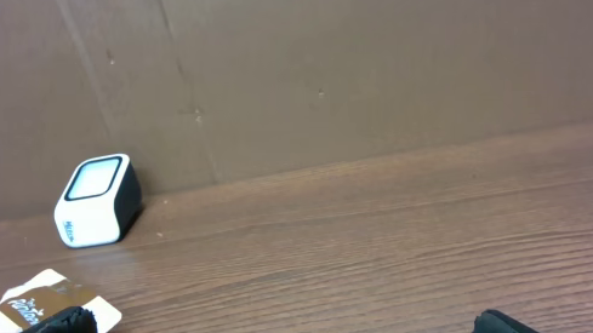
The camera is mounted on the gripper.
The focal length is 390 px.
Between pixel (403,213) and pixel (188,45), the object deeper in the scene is pixel (188,45).
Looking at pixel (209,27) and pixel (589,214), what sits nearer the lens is pixel (589,214).
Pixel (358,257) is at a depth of 40.3cm.
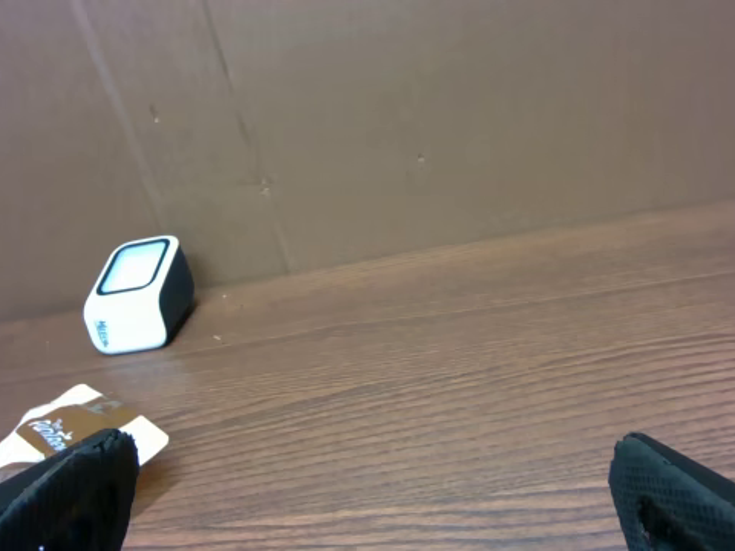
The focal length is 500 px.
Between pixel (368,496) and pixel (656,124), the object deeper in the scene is pixel (656,124).
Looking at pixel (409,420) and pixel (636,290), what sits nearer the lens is pixel (409,420).
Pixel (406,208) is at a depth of 61.3cm.
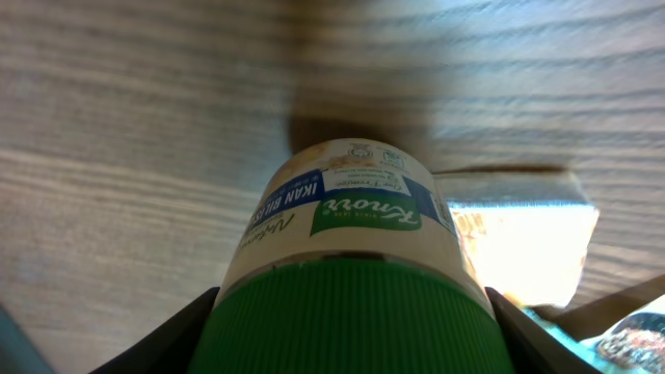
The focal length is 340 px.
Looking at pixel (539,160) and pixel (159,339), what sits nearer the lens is pixel (159,339).
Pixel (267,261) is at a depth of 6.9cm.
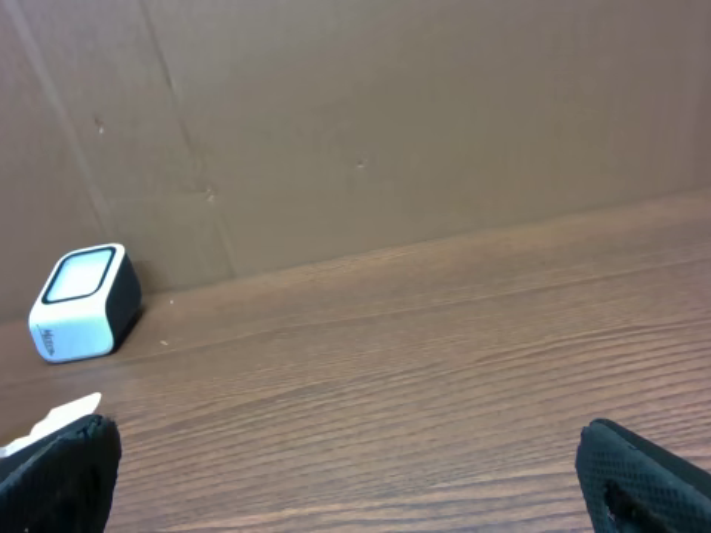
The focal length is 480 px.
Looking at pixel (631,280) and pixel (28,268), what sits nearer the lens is pixel (631,280).
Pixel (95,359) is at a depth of 52.2cm.
